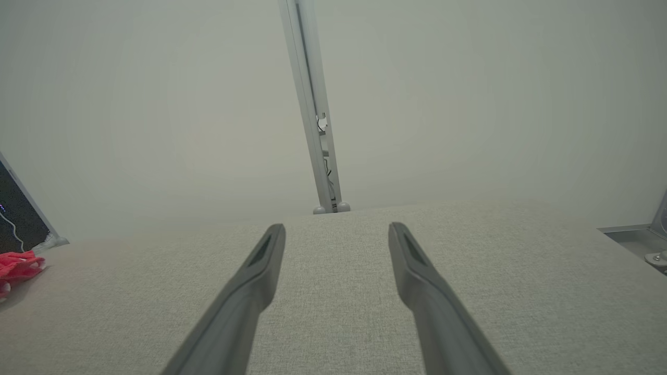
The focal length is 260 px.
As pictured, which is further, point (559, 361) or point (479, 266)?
point (479, 266)

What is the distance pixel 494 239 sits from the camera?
332mm

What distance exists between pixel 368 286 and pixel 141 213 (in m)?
0.85

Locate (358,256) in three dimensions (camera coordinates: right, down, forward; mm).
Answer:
(32, 65, 334)

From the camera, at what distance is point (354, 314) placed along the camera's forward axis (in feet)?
0.83

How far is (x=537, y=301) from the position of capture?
0.787 ft

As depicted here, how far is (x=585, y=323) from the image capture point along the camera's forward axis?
0.21 metres

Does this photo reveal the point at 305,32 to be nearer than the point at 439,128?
Yes

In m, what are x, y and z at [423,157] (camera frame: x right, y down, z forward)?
(0.246, -0.134, 0.695)

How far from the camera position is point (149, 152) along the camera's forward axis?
0.73 meters

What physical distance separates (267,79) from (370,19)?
0.28 meters

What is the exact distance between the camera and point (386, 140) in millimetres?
685

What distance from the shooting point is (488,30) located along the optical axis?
557mm

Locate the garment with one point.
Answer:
(18,264)

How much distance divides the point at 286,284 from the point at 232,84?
1.842 ft

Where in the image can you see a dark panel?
[18,213]

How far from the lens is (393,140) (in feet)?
2.24

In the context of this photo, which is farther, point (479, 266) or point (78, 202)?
point (78, 202)

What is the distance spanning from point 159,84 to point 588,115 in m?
1.08
